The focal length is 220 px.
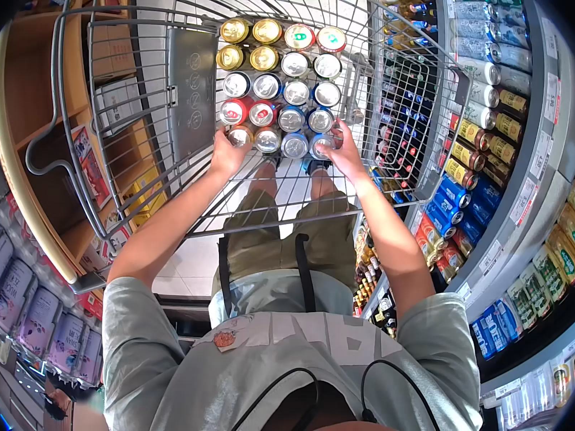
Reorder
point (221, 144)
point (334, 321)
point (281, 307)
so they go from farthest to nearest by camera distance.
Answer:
point (281, 307) > point (221, 144) > point (334, 321)

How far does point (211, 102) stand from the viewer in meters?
0.41

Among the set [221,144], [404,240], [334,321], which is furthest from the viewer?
[221,144]

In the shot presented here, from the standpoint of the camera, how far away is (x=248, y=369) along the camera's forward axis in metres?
0.17

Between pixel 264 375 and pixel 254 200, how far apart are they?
626 mm

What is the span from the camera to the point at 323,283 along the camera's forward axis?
0.52 meters

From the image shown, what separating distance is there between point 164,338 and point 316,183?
874mm

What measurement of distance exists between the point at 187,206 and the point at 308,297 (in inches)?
12.74

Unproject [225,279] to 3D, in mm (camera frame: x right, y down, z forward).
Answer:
(-155, 159, 520)

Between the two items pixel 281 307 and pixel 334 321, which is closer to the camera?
pixel 334 321

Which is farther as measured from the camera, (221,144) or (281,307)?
(281,307)

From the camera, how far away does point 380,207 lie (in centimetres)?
38.7

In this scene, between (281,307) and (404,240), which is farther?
(281,307)

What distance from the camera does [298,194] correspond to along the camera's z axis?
1.04 meters

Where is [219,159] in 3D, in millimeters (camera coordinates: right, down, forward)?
(-128, -107, 396)

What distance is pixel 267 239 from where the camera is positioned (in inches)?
24.18

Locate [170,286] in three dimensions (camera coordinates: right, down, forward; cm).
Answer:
(-113.3, 68.4, 185.2)

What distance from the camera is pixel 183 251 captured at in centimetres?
170.2

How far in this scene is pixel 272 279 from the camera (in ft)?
1.71

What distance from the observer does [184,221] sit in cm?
32.0

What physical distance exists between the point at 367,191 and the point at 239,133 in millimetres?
336

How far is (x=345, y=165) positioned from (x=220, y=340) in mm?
392

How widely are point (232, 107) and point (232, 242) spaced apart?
35.9 cm
